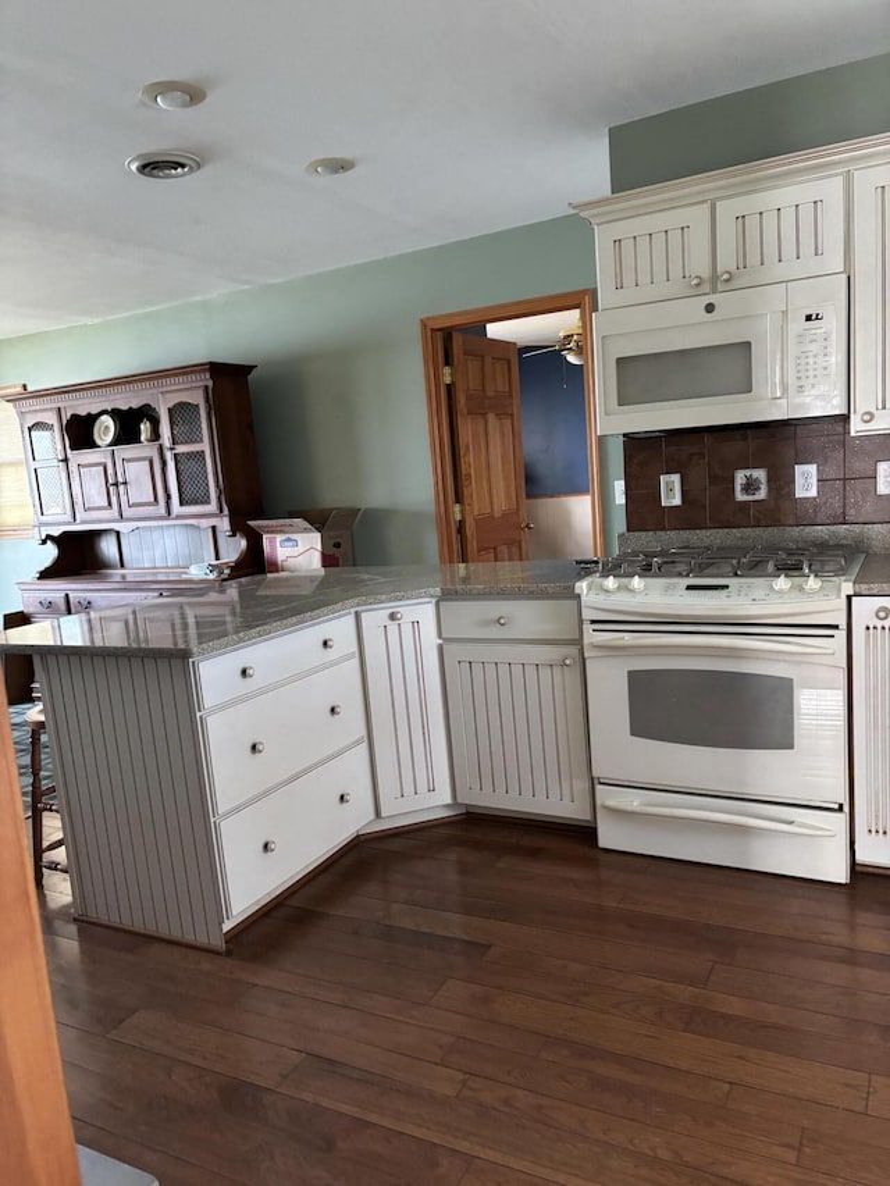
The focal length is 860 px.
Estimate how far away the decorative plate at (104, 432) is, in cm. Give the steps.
Opposite edges: (106, 412), (106, 447)
Physical span ≈ 22.2 cm
Span in pixels = 447 − 412 = 35 px
Distance from the camera = focal length × physical span ÷ span in pixels = 860 × 22.2 ÷ 35 = 545.5 cm
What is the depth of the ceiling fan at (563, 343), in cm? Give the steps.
Opposite edges: (522, 359), (581, 322)
Physical span ≈ 42.3 cm
Span in pixels = √((581 − 522)² + (359 − 322)²) = 70 px
Distance from the camera = focal length × physical span ÷ span in pixels = 860 × 42.3 ÷ 70 = 519.7 cm
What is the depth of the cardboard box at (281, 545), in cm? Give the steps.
Opposite edges: (250, 521), (322, 567)
Physical span ≈ 39.0 cm
Span in pixels = √((322 − 250)² + (567 − 521)²) = 85 px
Distance from the camera = focal length × physical span ÷ span in pixels = 860 × 39.0 ÷ 85 = 394.6 cm
